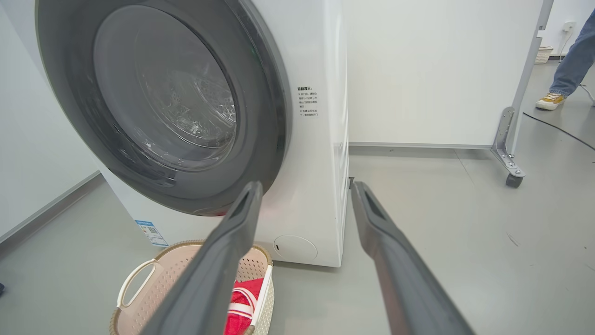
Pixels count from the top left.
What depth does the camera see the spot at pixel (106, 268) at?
around 69.1cm

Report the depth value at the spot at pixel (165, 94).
around 44.4cm

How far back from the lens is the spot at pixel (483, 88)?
around 75.2cm

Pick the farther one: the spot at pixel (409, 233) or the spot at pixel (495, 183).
the spot at pixel (495, 183)

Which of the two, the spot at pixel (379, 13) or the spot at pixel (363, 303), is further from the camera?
the spot at pixel (379, 13)

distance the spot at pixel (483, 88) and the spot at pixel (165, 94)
around 95.9cm

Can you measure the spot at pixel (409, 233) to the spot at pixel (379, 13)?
around 69.3cm

